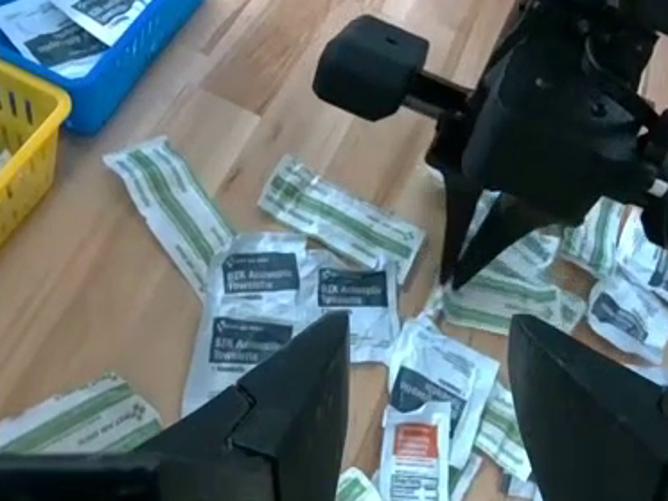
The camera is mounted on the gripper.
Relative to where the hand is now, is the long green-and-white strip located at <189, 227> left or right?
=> Left for the long green-and-white strip located at <189, 227>.
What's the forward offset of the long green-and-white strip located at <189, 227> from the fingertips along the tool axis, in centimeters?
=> 16.6cm ahead.
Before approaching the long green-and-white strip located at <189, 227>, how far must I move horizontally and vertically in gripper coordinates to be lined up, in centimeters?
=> The gripper should go 10.1cm left and 3.0cm down.
